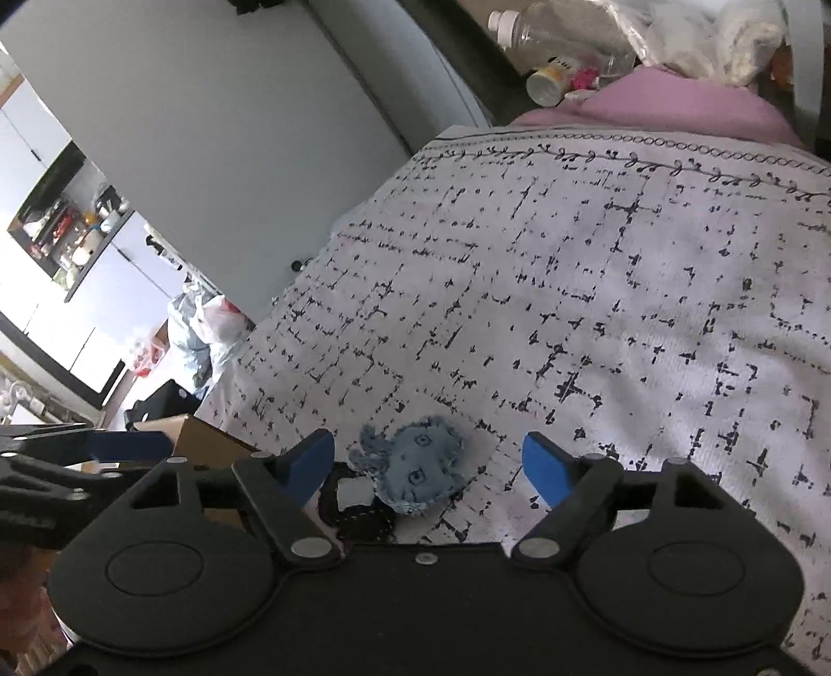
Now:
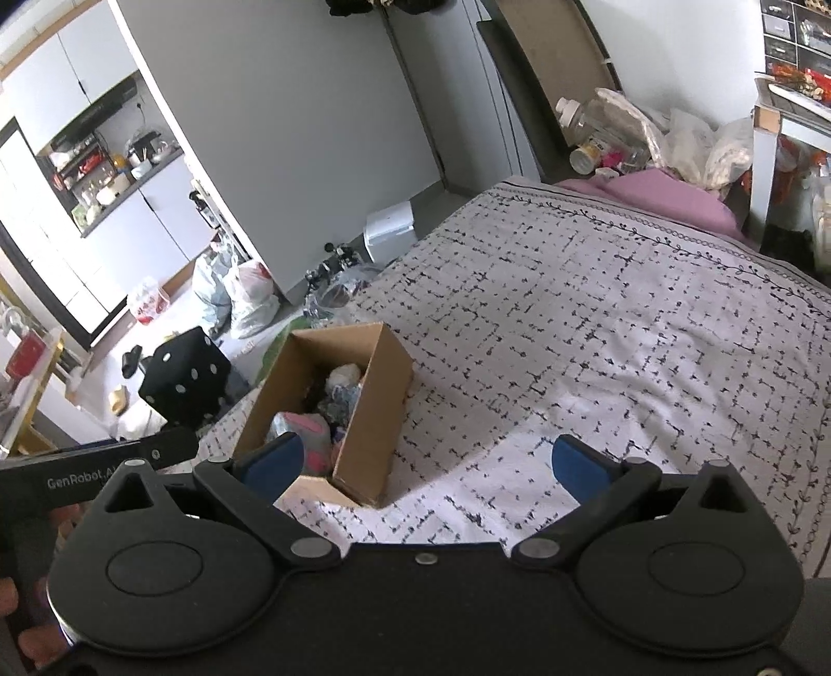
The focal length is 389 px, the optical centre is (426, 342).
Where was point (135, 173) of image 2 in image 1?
[104, 227]
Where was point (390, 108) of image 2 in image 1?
[334, 98]
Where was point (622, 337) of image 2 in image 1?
[637, 382]
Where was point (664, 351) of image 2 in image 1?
[733, 410]
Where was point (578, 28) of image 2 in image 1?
out of view
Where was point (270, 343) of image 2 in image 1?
hidden
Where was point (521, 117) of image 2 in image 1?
[443, 49]
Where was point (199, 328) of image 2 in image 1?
[172, 380]
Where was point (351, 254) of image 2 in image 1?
hidden
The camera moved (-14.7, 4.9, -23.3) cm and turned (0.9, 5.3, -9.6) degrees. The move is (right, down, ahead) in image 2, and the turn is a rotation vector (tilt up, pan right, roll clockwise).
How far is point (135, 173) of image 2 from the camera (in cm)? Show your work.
Same point in image 1: (104, 227)
Lens distortion: too large to triangulate
Estimated depth ≈ 174.0 cm
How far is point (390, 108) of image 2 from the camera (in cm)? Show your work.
Same point in image 1: (334, 98)
Lens distortion: too large to triangulate
Estimated depth ≈ 143.5 cm
